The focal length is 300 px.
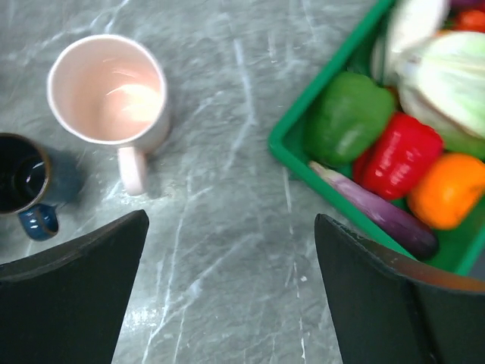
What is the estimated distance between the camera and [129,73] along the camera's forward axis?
277mm

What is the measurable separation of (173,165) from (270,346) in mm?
224

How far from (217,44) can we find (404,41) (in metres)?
0.20

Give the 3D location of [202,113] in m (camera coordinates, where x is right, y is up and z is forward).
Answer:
(-0.044, 0.078, 0.329)

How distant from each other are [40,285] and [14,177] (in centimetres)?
25.7

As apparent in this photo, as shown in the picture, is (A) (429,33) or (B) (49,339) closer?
(B) (49,339)

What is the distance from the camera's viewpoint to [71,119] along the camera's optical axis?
227mm

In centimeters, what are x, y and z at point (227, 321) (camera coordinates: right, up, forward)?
(-1.6, -14.8, 31.8)

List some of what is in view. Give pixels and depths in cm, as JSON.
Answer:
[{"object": "table", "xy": [228, 151], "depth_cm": 33.1}, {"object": "green basket", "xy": [280, 144], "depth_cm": 27.6}, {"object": "mug", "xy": [106, 87], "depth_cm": 29.4}, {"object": "dark cup", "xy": [19, 174], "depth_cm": 27.5}, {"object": "orange", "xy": [447, 189], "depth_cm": 29.7}, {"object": "green pepper", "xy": [349, 117], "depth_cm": 28.4}]

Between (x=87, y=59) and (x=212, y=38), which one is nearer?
(x=87, y=59)

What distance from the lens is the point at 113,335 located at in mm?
113

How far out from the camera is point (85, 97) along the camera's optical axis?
268 millimetres

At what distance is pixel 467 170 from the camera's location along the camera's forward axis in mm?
298

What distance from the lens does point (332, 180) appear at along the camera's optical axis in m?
0.32

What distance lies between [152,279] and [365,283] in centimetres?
26.5

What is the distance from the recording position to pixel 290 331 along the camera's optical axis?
328mm

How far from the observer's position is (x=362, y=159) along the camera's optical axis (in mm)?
319

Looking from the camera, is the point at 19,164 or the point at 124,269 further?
the point at 19,164
